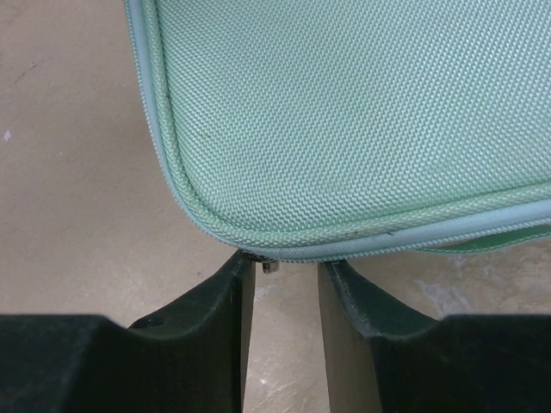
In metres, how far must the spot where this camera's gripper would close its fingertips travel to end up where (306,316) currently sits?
0.070

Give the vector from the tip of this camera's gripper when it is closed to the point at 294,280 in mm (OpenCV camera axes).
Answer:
(6, 23, 57)

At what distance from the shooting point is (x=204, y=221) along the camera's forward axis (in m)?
0.114

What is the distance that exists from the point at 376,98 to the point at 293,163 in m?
0.032

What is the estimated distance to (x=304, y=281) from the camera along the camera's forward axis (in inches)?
8.08

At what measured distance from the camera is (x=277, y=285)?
0.207 metres

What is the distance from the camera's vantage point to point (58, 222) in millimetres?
229

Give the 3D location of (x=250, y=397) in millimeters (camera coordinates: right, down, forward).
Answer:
(-14, 105, 203)

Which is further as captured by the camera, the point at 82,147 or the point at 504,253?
the point at 82,147

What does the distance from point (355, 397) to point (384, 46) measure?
0.328 feet

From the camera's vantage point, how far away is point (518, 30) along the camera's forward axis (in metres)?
0.109

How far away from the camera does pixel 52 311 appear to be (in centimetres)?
22.4

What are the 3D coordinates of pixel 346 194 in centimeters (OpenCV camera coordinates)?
(2.1, -0.4, 10.7)

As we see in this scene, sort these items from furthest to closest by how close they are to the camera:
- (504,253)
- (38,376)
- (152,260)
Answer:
(152,260) → (504,253) → (38,376)

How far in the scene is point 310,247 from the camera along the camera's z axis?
0.109 metres

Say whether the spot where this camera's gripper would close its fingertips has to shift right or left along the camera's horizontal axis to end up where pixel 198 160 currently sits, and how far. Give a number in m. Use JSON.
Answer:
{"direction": "left", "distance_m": 0.028}

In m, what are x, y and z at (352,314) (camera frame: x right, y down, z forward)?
(0.016, 0.023, 0.078)

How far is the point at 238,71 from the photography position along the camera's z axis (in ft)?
0.400

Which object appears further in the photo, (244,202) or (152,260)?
(152,260)

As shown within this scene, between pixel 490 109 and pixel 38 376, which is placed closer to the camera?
pixel 38 376

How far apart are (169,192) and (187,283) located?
0.054 metres

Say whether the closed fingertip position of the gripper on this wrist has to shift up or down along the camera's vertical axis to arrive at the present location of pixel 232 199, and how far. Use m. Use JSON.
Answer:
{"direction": "up", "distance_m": 0.020}

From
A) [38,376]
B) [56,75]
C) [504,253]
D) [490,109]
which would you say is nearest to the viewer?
[38,376]

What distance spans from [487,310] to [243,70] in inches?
6.74

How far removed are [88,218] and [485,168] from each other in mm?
212

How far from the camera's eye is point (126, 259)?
0.725ft

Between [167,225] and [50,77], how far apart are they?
4.85 inches
